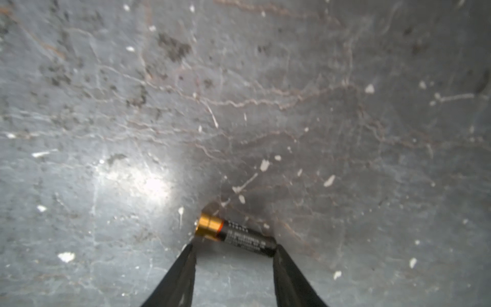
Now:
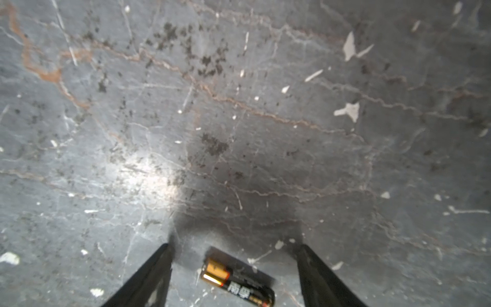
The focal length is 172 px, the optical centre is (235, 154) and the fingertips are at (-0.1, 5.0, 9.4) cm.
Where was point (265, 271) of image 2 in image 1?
[254, 200]
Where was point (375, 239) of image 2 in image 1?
[364, 144]
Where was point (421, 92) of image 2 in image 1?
out of view
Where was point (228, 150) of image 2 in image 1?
[191, 52]
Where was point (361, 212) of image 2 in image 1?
[347, 113]
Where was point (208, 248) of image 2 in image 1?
[187, 181]
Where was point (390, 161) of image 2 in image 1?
[370, 46]
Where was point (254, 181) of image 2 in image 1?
[226, 88]
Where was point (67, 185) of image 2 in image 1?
[3, 123]
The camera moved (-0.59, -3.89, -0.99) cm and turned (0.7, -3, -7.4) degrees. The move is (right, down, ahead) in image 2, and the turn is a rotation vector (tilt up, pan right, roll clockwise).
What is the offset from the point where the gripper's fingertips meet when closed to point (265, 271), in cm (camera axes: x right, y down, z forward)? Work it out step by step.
Match in image 1: (254, 200)
Lens distortion: small
Without the rotation = (254, 200) rotated by (-0.7, 3, 7.4) degrees = (257, 205)
Disparity in y = 205 - 271 = -66 px
Pixels from centre = 205 - 154 = 51 px
Depth = (focal length * move down - pixels from centre * move ahead) / disparity = (172 * (-3.89) - 51 * (-0.99)) / (-66) = (-669.08 - (-50.49)) / (-66) = -618.59 / (-66) = 9.4 cm
Right of the camera: about 1.7 cm
Down from the camera: about 6.0 cm
From the fingertips = (right, down, depth) - fingertips = (1.7, 6.0, 9.4) - (-0.1, 5.0, 9.4) = (1.8, 1.0, 0.0) cm
Between the fingers? yes
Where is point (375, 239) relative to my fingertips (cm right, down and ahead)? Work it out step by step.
Match in image 1: (364, 144)
Lens distortion: small
Without the rotation = (364, 144) rotated by (-0.7, 3, 7.4) degrees = (379, 164)
Disparity in y = 164 - 239 = -75 px
Pixels from centre = 164 - 154 = 10 px
Depth = (focal length * move down - pixels from centre * move ahead) / disparity = (172 * (-3.89) - 10 * (-0.99)) / (-75) = (-669.08 - (-9.9)) / (-75) = -659.18 / (-75) = 8.8 cm
Right of the camera: about 7.2 cm
Down from the camera: about 4.1 cm
From the fingertips = (right, down, depth) - fingertips = (7.2, 4.1, 8.8) - (-0.1, 5.0, 9.4) = (7.3, -0.9, -0.6) cm
Between the fingers? no
